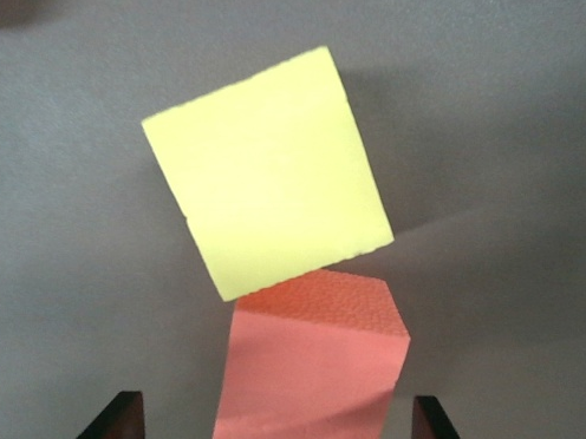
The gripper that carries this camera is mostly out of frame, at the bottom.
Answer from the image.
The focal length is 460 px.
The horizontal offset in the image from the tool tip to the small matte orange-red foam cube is 0.5 inches right.
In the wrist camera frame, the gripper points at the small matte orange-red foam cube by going up.
